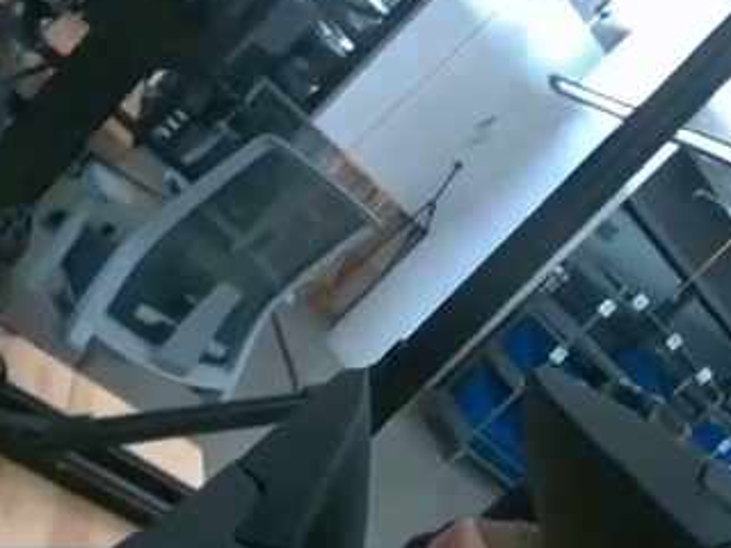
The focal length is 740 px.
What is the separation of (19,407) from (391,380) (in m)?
0.339

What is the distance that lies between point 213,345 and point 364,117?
3277 mm

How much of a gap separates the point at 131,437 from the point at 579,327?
4.865 m

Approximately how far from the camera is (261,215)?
180.3cm

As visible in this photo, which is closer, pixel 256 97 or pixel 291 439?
pixel 291 439

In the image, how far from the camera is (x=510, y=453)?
506.7 centimetres

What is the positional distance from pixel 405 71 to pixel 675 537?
16.469 feet

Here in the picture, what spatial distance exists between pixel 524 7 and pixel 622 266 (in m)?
1.931

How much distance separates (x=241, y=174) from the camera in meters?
1.699

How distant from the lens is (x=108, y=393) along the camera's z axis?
84.1cm

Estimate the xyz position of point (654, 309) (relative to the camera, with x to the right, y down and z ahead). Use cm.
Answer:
(208.2, 25.2, 526.8)

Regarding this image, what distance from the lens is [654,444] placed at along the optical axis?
7.8 centimetres

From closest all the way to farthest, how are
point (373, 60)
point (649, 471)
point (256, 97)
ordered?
point (649, 471), point (256, 97), point (373, 60)

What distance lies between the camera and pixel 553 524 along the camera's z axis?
0.091m

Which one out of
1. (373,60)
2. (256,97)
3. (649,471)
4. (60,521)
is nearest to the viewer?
(649,471)

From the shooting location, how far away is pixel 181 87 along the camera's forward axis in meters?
2.440

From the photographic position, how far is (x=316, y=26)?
4786 millimetres

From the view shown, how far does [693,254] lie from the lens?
5.294 meters

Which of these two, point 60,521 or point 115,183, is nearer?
point 60,521

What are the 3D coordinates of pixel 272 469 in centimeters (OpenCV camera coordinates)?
(-0.9, 1.9, 7.3)

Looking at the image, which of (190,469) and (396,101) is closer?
(190,469)

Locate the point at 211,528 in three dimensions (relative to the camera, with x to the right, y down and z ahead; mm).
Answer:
(-13, 21, 62)

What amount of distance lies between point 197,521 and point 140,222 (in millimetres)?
1805
